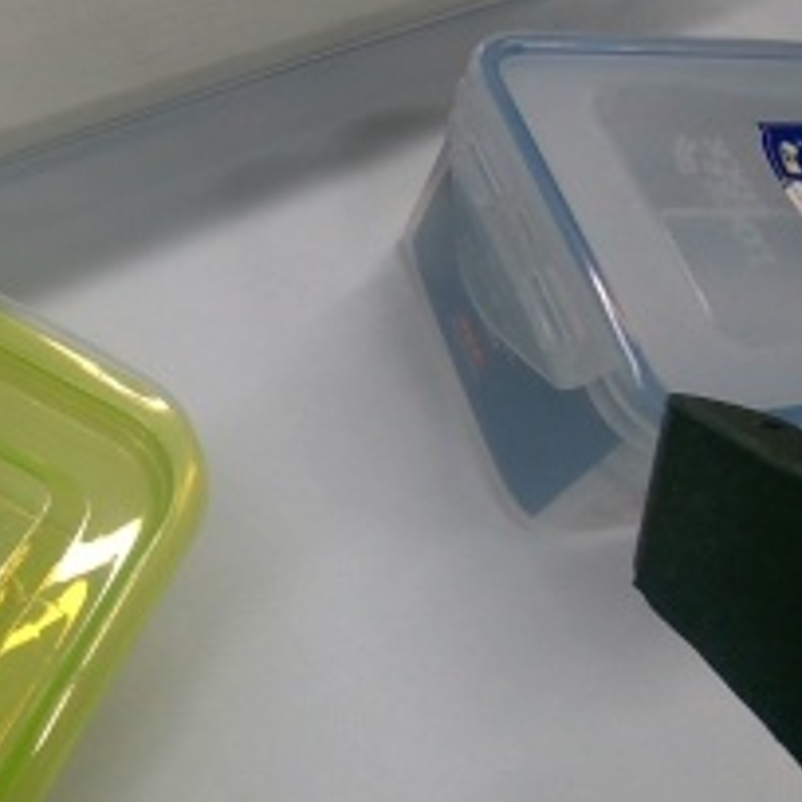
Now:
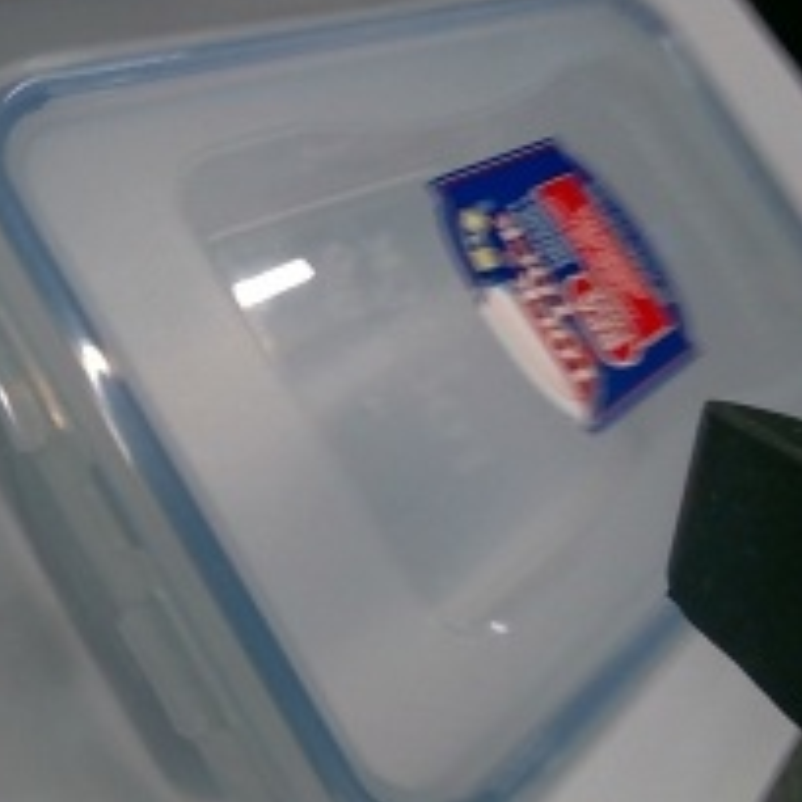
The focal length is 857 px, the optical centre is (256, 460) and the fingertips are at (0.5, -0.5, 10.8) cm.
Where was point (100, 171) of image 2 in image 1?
[544, 84]
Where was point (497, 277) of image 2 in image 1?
out of view
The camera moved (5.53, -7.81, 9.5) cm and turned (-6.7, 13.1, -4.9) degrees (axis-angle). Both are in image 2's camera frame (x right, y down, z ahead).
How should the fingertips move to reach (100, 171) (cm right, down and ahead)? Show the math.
In image 1: (544, 84)
Lens distortion: small
Without the rotation = (544, 84) rotated by (6.7, -13.1, 4.9) degrees = (383, 0)
Disparity in x = 383 - 100 = 283 px
Pixels from centre = 383 - 256 = 127 px
Depth = (focal length * move right - pixels from centre * move ahead) / disparity = (857 * 5.53 - 127 * 9.5) / 283 = (4739.21 - 1206.5) / 283 = 3532.71 / 283 = 12.5 cm
Right of the camera = (x - centre x) * depth / focal length = (100 - 256) * 12.5 / 857 = -2.3 cm
Down from the camera = (y - centre y) * depth / focal length = (171 - 460) * 12.5 / 857 = -4.2 cm
From the fingertips = (right, down, depth) - fingertips = (-2.3, -4.2, 12.5) - (0.5, -0.5, 10.8) = (-2.8, -3.7, 1.7) cm
Between the fingers? no
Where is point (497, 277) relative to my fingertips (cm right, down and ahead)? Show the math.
In image 1: out of view, so can't triangulate
Depth by eye ~ 14.7 cm
Right of the camera = (x - centre x) * depth / focal length = (497 - 256) * 14.7 / 857 = 4.1 cm
Down from the camera = (y - centre y) * depth / focal length = (277 - 460) * 14.7 / 857 = -3.1 cm
From the fingertips = (right, down, depth) - fingertips = (4.1, -3.1, 14.7) - (0.5, -0.5, 10.8) = (3.6, -2.6, 3.9) cm
Between the fingers? no
